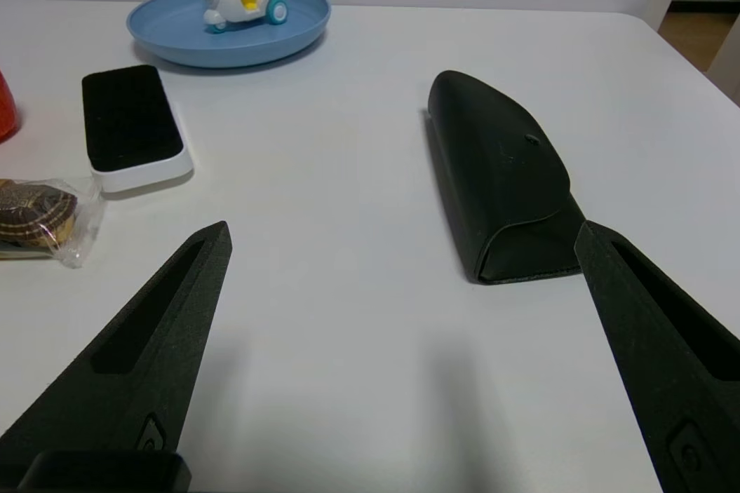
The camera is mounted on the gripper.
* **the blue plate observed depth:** 0.472 m
